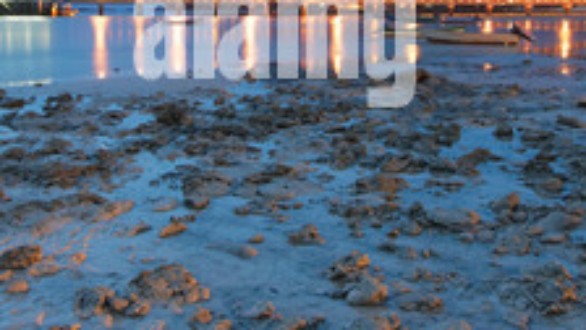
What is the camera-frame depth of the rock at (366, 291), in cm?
499.2
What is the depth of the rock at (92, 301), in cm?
503.1
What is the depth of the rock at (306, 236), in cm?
639.1
